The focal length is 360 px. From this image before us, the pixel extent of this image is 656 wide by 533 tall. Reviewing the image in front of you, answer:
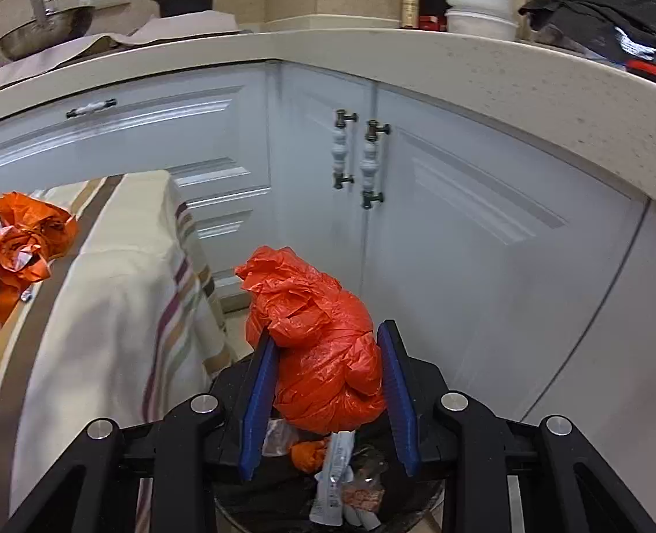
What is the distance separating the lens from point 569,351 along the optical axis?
0.777 ft

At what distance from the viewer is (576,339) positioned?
0.227 metres

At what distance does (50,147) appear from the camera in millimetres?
562

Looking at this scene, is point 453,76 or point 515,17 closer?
point 453,76

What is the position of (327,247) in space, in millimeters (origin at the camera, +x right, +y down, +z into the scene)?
(-2, -37, 694)

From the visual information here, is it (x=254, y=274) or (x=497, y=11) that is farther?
(x=497, y=11)

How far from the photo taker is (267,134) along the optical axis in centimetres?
78.0

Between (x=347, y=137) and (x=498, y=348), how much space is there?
339mm

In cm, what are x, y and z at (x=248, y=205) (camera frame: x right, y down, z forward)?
(-20.0, -15.3, 86.8)

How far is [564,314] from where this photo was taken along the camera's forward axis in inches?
9.33

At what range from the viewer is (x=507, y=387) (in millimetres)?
315

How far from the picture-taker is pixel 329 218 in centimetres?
64.1

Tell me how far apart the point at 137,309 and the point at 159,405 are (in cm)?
8.1

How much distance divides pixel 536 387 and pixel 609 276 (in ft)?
0.446

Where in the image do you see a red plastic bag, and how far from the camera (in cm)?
[323,351], 11.0 cm

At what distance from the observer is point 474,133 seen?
10.98 inches

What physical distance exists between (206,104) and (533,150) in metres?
0.669

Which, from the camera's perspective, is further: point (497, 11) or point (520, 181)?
point (497, 11)

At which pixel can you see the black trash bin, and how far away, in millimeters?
(410, 519), 259 millimeters
